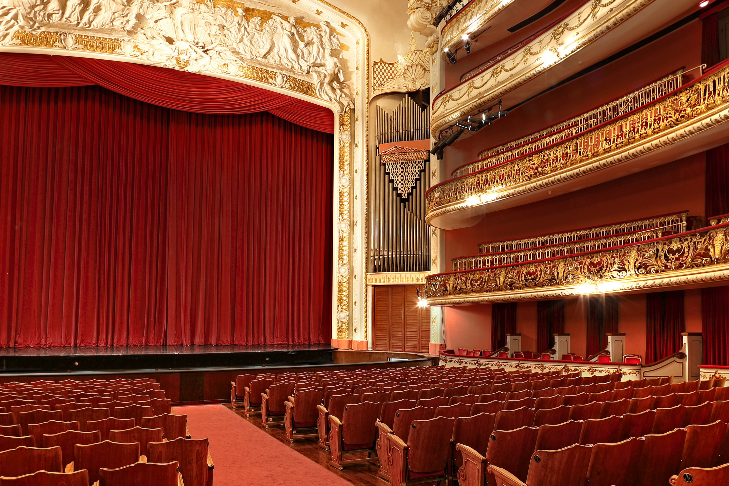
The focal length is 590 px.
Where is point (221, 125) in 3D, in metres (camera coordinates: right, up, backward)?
(-3.91, 3.14, -16.40)

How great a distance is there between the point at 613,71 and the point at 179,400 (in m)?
11.5

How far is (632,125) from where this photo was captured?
1083 centimetres

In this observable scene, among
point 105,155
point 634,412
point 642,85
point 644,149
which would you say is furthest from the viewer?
point 105,155

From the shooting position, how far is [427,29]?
1662 centimetres

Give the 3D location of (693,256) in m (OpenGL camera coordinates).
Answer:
(5.13, -0.25, -9.39)

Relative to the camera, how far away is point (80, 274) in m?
14.3

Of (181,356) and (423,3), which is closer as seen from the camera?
(181,356)

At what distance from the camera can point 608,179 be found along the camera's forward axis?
13.0 metres

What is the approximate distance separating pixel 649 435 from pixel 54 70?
46.6ft

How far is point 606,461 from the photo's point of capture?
10.2ft

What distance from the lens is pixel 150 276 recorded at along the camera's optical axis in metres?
15.2

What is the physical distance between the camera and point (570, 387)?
271 inches

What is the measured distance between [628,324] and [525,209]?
13.3 feet

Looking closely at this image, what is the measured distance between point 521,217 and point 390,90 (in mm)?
4952

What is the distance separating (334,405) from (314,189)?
481 inches

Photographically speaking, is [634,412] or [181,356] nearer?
[634,412]

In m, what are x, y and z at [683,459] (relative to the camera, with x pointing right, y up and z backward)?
(1.83, -1.25, -3.34)

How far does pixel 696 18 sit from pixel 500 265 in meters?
5.94

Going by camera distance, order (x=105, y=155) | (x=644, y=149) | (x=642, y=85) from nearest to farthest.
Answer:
1. (x=644, y=149)
2. (x=642, y=85)
3. (x=105, y=155)

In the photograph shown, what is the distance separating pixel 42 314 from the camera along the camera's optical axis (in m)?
13.8

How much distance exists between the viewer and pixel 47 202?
14140 mm

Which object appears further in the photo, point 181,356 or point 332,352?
point 332,352
